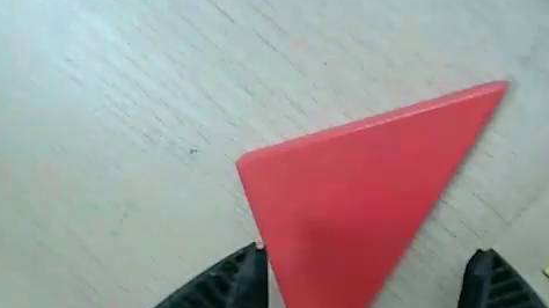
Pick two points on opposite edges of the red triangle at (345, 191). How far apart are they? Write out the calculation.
True span ≈ 4.4 cm
Endpoints: (274, 146), (414, 234)
Apparent span = √((414 − 274)² + (234 − 146)²) = 165 px
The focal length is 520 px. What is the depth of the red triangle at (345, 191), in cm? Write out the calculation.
Distance from the camera = focal length × true span ÷ apparent span = 520 × 4.4 ÷ 165 = 13.9 cm
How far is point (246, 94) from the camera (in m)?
0.135
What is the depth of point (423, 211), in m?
0.138
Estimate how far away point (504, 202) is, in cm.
13.9
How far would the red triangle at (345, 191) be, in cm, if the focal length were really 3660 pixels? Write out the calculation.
Distance from the camera = focal length × true span ÷ apparent span = 3660 × 4.4 ÷ 165 = 97.6 cm
